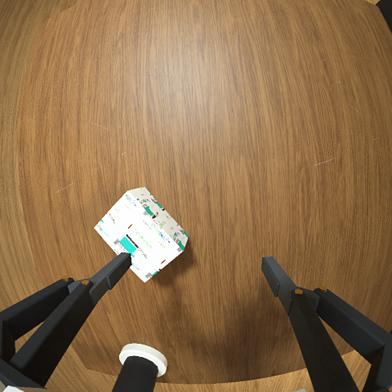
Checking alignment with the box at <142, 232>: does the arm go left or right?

left

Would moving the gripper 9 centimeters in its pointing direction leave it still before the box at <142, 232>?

Nope.

